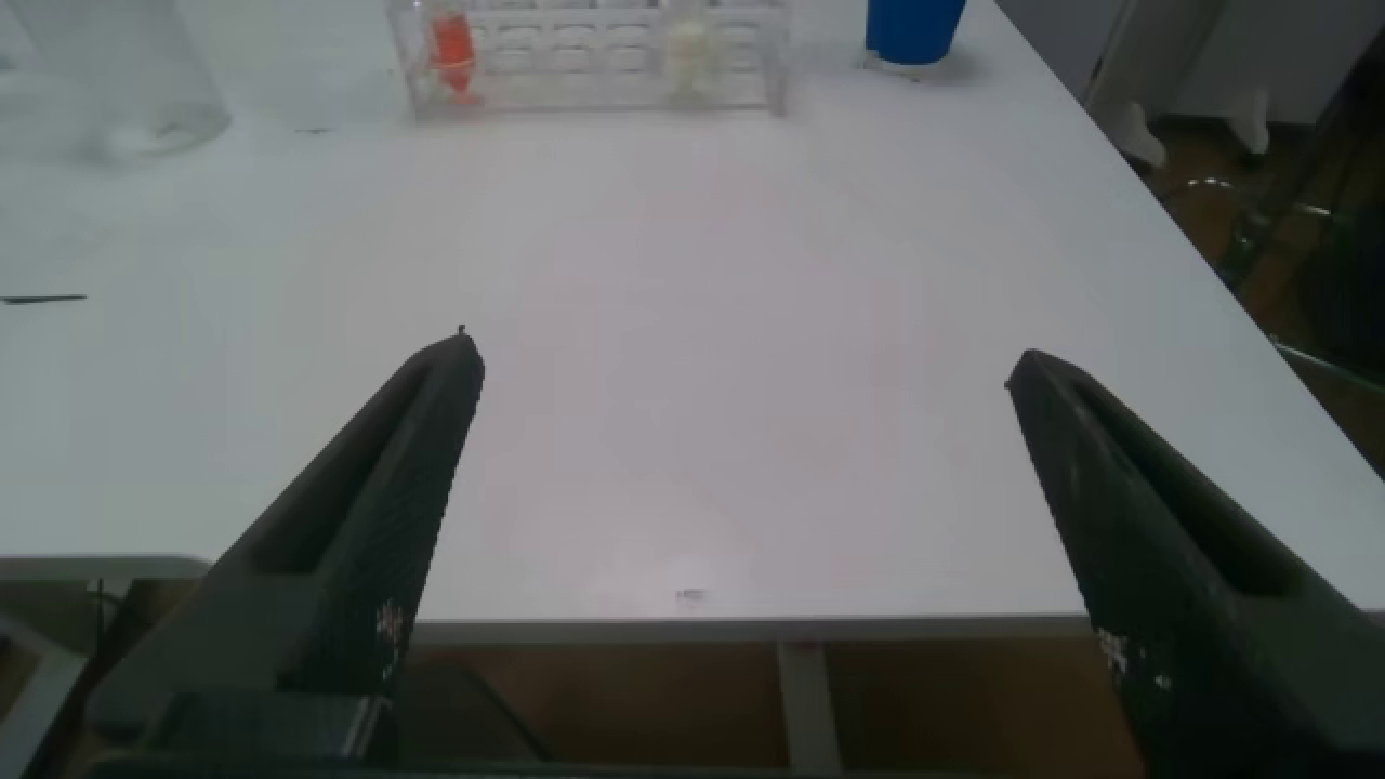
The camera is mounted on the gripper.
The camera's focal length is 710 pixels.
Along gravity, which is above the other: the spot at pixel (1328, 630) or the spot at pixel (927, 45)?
The spot at pixel (1328, 630) is higher.
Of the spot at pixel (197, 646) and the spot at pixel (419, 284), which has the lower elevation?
The spot at pixel (419, 284) is lower.
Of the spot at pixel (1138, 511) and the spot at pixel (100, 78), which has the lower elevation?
The spot at pixel (100, 78) is lower.
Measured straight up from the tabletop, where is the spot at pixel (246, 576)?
Its height is 15.5 centimeters.
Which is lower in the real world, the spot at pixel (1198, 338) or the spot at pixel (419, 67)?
The spot at pixel (1198, 338) is lower.
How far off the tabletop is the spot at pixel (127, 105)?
It's 2.9 centimeters up.
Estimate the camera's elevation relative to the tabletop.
It's 22.5 centimeters up.
